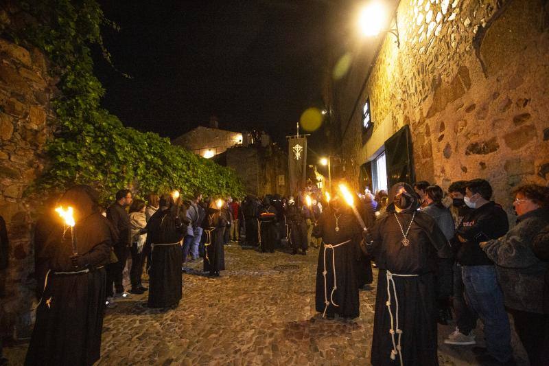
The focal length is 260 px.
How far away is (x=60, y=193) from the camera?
4.35 m

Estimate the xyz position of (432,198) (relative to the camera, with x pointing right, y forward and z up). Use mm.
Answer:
(2414, 3928, -241)

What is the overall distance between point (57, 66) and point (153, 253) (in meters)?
3.78

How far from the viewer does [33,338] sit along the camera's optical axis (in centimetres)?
273

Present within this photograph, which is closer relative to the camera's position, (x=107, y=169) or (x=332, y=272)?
(x=332, y=272)

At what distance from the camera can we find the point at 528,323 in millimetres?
2363

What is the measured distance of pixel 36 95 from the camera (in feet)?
14.1

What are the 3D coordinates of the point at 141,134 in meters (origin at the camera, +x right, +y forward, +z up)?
(-3.69, 7.12, 1.35)

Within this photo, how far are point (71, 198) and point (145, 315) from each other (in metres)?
2.61

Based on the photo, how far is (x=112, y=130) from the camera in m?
5.65

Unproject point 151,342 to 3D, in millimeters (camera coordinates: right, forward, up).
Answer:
(-1703, 3557, -2210)

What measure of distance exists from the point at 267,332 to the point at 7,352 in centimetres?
343

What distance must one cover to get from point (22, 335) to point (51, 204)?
1905 mm

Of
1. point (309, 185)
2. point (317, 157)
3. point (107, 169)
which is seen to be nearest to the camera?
point (107, 169)

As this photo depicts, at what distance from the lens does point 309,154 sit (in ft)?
91.1

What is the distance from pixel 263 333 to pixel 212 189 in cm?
984

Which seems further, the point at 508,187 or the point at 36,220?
the point at 36,220

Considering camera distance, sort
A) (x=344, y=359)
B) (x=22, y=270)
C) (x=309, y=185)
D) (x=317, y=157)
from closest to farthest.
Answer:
(x=344, y=359) → (x=22, y=270) → (x=309, y=185) → (x=317, y=157)

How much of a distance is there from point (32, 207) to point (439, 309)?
6603 mm

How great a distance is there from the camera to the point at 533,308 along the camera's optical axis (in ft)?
7.60

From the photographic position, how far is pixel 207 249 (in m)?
7.02

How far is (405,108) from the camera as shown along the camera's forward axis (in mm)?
6105

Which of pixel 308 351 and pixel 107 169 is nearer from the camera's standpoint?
pixel 308 351
